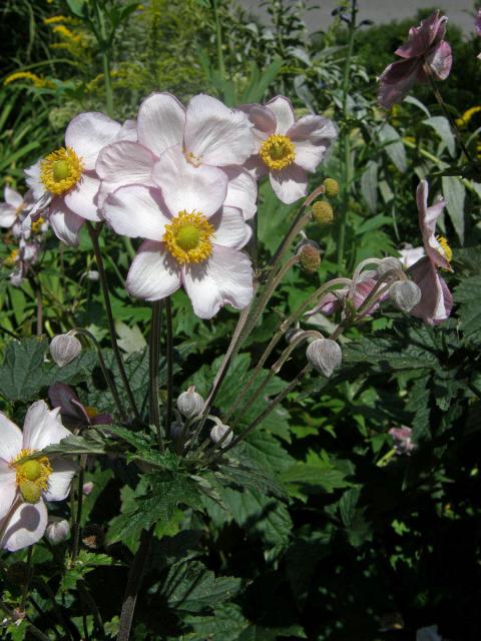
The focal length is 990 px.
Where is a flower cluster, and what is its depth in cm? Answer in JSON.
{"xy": [179, 186], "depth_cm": 40.0}
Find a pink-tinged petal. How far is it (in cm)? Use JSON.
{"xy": [189, 184], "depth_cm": 39.9}
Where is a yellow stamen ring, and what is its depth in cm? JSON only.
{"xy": [189, 237], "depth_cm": 39.4}
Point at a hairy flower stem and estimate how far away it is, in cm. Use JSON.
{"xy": [109, 314], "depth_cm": 43.5}
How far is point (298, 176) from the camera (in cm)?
47.6
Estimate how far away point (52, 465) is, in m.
0.43
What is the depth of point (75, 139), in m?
0.42
